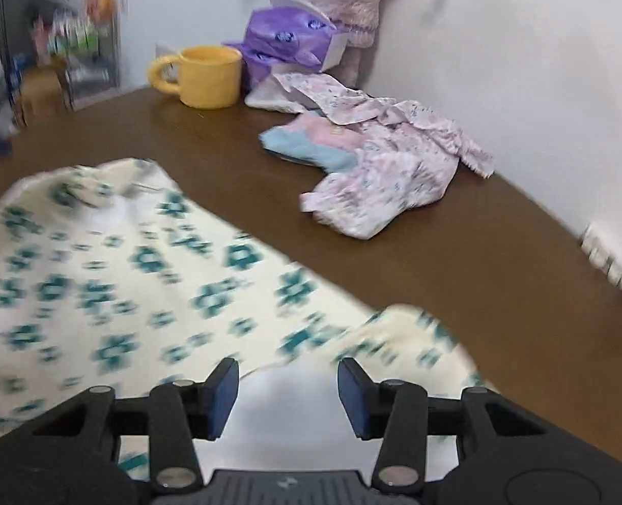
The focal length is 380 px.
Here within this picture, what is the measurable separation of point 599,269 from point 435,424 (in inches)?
21.58

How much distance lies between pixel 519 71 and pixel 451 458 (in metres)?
0.549

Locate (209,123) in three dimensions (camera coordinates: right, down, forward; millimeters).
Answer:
(-139, -183, 500)

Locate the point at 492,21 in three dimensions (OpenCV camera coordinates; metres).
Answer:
(0.291, -0.368, 0.472)

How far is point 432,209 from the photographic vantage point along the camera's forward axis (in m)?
0.446

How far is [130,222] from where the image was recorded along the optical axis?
331 mm

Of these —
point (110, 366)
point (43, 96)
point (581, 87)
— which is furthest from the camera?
point (43, 96)

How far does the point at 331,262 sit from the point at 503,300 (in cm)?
18.9

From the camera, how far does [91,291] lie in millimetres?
274

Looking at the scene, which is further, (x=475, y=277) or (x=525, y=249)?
(x=525, y=249)

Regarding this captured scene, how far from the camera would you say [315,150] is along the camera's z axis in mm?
446

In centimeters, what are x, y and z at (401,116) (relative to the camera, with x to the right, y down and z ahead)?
(12.8, -19.1, 50.0)

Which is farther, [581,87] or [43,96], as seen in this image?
[43,96]

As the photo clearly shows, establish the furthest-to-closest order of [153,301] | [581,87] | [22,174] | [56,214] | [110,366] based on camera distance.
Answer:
[581,87]
[22,174]
[56,214]
[153,301]
[110,366]

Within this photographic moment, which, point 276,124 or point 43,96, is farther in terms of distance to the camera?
point 43,96

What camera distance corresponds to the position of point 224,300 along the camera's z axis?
0.294 m

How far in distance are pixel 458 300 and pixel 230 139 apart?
0.338 m

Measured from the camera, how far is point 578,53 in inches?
15.58

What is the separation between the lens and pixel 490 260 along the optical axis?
1.322ft

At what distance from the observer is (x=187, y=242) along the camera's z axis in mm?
328

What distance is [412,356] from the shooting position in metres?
0.283

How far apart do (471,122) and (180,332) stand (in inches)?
22.29

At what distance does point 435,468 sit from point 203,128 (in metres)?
0.474
